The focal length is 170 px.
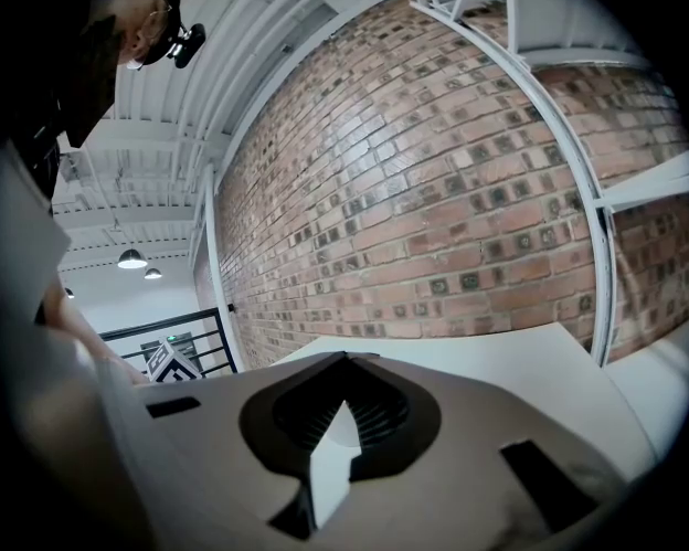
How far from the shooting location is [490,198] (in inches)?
11.73

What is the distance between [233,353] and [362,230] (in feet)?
5.876

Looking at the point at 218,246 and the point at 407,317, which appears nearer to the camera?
the point at 407,317

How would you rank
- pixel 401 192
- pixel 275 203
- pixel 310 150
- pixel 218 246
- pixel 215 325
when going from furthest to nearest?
pixel 218 246, pixel 215 325, pixel 275 203, pixel 310 150, pixel 401 192

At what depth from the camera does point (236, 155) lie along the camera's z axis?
1.167 metres

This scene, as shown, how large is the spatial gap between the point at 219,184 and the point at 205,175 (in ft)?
0.651

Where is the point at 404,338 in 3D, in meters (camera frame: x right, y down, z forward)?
(0.189, 0.200, 0.494)

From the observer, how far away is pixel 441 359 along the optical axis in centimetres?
33.1

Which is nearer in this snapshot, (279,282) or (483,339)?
(483,339)

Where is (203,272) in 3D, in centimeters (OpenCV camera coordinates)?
(-250.3, -4.3, 245.8)

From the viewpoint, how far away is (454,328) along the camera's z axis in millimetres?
398

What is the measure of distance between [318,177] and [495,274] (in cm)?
68.2

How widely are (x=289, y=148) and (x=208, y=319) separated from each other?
6.140 ft

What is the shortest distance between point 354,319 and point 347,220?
1.178 ft

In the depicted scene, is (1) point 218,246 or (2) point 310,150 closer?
(2) point 310,150

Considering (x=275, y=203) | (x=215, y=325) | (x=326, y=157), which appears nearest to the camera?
(x=326, y=157)

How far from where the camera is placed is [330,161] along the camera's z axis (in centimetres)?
56.5

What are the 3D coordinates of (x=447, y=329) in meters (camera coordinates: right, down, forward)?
(0.286, 0.152, 0.410)

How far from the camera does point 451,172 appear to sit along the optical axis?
342mm

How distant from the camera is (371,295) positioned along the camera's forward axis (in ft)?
1.795

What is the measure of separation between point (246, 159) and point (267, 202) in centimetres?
58.7

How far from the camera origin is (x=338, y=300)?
0.641 meters

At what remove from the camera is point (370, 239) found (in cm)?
51.8
